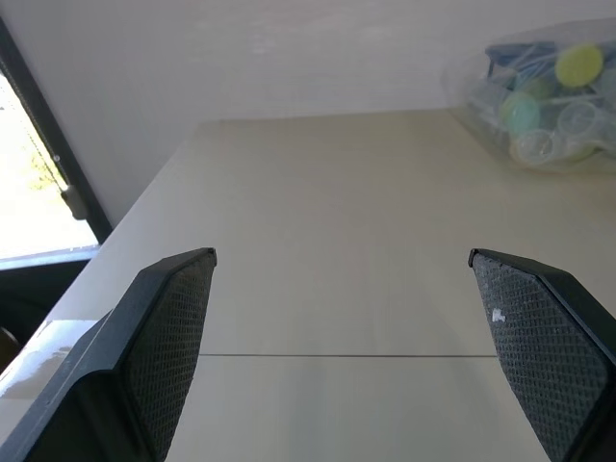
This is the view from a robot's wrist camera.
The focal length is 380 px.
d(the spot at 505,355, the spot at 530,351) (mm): 11
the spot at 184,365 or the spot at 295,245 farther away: spot at 295,245
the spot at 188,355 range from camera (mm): 80
